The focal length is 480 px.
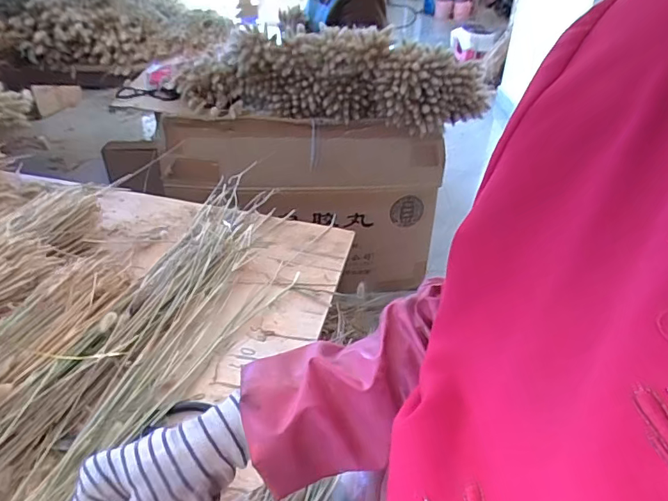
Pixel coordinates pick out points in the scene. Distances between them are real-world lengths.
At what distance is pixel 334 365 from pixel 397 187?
95.7cm

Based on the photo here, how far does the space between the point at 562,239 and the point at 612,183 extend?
0.030 metres

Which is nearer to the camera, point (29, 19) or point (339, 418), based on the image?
point (339, 418)

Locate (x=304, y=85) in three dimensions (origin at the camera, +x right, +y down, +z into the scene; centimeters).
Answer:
(-6.7, -37.9, 111.3)

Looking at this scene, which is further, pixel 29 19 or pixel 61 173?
pixel 61 173

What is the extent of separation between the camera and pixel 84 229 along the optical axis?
65.5 cm

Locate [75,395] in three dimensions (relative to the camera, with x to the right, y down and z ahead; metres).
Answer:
(-0.245, 0.138, 0.458)

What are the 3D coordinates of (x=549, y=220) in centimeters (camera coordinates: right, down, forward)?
(9.9, -1.4, 22.2)

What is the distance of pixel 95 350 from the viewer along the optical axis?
508 millimetres

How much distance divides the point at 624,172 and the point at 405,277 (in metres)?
1.268

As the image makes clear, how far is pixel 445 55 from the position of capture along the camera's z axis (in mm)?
1047

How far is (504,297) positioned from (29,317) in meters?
0.462

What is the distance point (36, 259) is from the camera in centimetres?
52.1

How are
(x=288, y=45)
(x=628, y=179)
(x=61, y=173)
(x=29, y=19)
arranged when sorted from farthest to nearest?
1. (x=61, y=173)
2. (x=29, y=19)
3. (x=288, y=45)
4. (x=628, y=179)

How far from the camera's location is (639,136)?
0.198 meters

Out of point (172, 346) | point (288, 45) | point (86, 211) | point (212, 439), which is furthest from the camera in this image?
point (288, 45)

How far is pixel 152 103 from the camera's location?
3.799 feet

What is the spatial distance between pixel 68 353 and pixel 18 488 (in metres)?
0.128

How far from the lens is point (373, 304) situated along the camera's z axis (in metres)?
1.393

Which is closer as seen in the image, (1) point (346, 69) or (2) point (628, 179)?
(2) point (628, 179)

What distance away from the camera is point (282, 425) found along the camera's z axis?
0.312 metres

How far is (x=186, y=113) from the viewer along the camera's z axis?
1.096 meters

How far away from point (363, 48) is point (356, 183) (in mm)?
328
